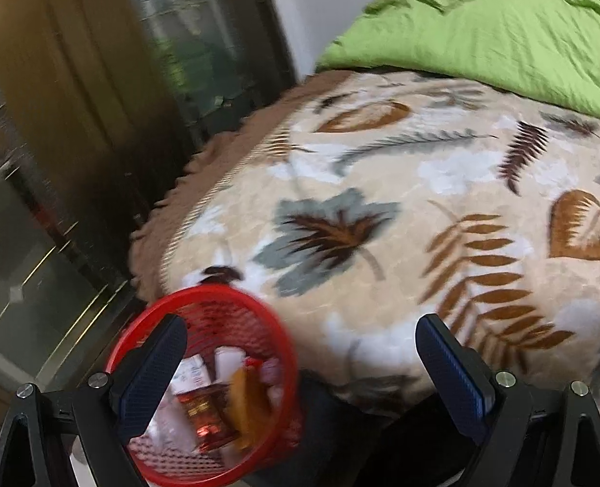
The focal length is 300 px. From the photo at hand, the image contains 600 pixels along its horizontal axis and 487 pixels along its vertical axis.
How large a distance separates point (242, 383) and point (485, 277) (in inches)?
10.20

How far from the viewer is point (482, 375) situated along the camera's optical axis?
6.8cm

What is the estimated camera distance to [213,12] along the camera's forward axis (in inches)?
28.75

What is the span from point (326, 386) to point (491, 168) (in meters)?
0.316

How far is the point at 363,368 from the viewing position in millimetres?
241

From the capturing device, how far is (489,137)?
1.124 feet

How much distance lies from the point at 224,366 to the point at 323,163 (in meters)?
0.286

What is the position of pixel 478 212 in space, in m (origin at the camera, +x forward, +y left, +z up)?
(0.260, -0.179, 0.030)

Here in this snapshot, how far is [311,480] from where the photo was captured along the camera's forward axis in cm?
27.2

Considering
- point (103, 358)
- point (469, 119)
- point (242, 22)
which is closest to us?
point (469, 119)

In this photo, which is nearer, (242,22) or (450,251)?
(450,251)

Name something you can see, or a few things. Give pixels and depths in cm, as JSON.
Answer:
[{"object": "red basket", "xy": [256, 337], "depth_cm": 31.0}, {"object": "wrappers", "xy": [207, 414], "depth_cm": 23.9}, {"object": "leaf-print blanket", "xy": [425, 221], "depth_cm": 27.3}, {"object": "green quilt", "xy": [521, 38], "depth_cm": 39.6}]

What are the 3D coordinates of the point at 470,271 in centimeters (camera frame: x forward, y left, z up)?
(22.4, -14.5, -2.5)

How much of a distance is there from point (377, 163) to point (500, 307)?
235mm

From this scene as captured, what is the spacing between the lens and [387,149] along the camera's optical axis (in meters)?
0.386

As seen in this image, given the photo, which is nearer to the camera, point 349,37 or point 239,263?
point 239,263

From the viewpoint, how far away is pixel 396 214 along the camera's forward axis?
291mm

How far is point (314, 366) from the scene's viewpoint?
26.9 cm
